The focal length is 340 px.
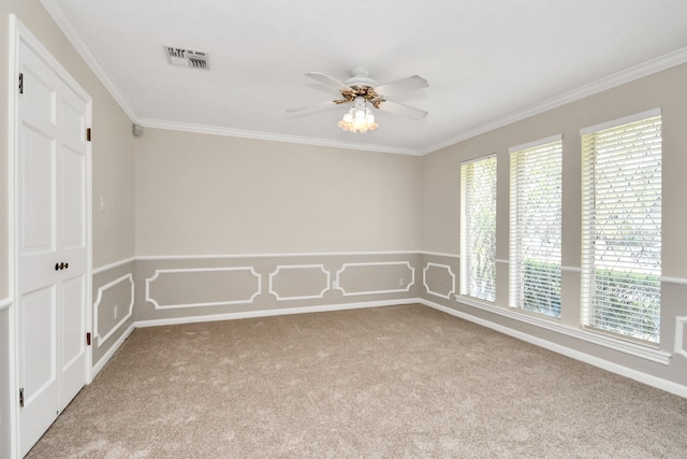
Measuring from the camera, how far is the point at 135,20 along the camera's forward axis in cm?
222

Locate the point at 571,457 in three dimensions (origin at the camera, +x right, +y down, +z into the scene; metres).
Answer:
(1.26, 1.25, 1.86)

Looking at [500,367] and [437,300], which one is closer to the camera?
[500,367]

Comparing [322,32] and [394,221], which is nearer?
[322,32]

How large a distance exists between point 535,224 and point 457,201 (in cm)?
129

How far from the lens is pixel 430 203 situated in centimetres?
552

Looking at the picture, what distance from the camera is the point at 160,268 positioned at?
4328 mm

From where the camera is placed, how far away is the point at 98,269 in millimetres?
2846

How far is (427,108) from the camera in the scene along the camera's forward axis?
376 centimetres

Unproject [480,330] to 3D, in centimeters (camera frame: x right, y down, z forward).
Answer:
(169, 125, 416)

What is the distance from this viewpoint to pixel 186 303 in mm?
4434

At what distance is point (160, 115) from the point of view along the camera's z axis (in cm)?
407

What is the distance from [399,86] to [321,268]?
3.26 m

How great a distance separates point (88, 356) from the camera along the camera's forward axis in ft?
8.75

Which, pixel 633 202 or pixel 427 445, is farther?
pixel 633 202

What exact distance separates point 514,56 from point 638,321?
2.46 m

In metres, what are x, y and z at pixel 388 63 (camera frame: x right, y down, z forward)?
(0.36, -1.34, 2.73)

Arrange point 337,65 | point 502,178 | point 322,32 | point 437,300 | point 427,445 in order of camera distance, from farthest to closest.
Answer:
point 437,300 → point 502,178 → point 337,65 → point 322,32 → point 427,445

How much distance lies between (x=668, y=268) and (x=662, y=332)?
20.3 inches

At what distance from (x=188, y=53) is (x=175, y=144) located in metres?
2.06

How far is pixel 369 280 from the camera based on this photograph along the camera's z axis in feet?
17.8

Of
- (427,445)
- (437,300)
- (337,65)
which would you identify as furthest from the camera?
(437,300)

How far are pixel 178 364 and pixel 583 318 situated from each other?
12.6 feet
